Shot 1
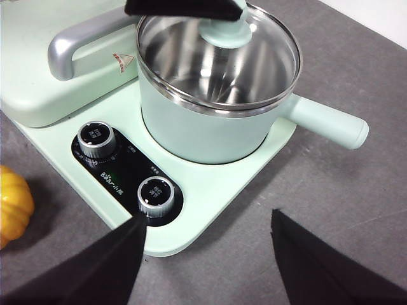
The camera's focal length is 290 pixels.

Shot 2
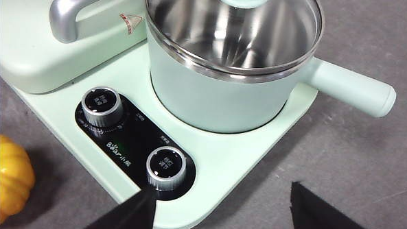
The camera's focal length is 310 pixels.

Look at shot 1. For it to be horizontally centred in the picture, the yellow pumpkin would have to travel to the right.
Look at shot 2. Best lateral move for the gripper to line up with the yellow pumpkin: left.
